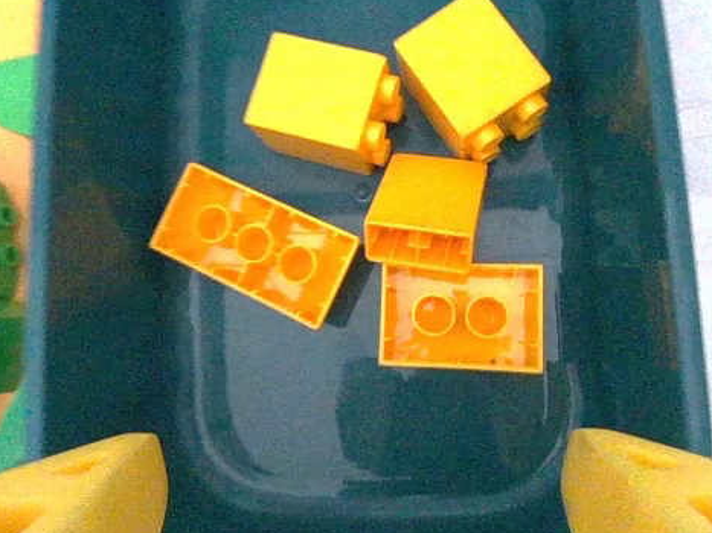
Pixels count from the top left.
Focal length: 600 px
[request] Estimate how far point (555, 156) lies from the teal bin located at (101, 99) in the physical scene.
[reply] Around 14.8 cm
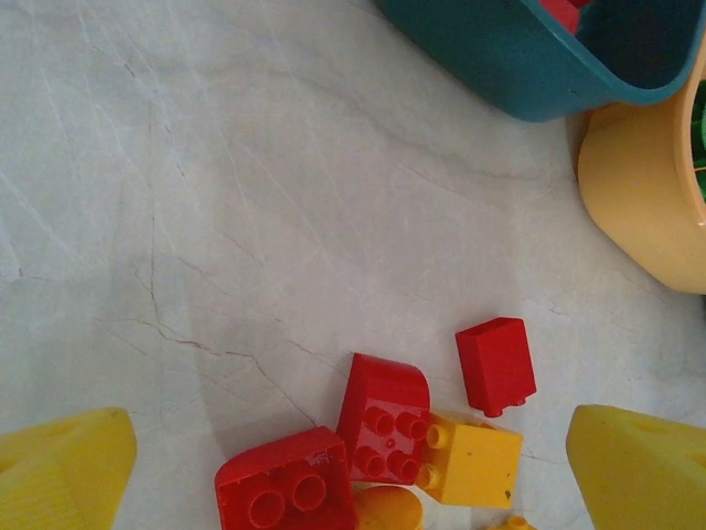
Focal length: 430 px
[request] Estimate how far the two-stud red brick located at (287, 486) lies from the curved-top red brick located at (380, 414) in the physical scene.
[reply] Around 4.2 cm
